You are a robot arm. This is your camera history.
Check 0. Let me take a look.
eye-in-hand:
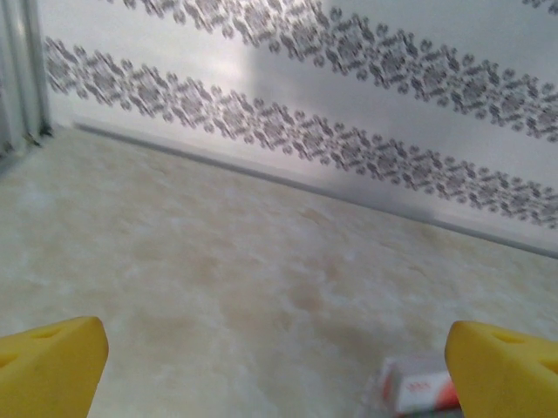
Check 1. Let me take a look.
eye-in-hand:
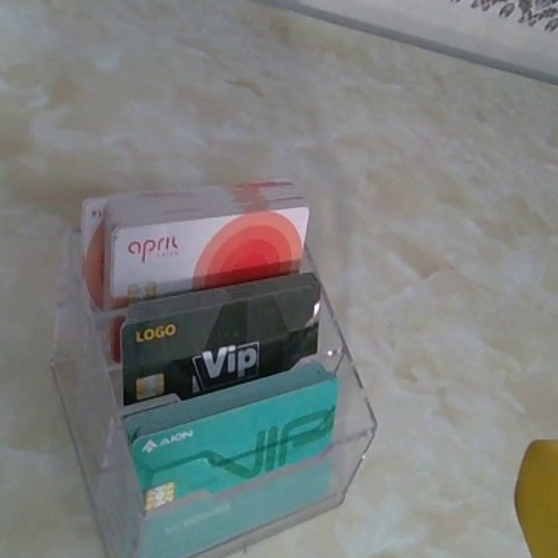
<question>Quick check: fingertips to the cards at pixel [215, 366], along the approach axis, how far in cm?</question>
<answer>Looks like 11.8 cm.</answer>
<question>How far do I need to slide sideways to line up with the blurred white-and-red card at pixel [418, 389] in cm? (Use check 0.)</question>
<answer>10.1 cm right.</answer>
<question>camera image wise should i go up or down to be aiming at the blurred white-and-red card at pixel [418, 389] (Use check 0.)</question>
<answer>Camera frame says down.</answer>
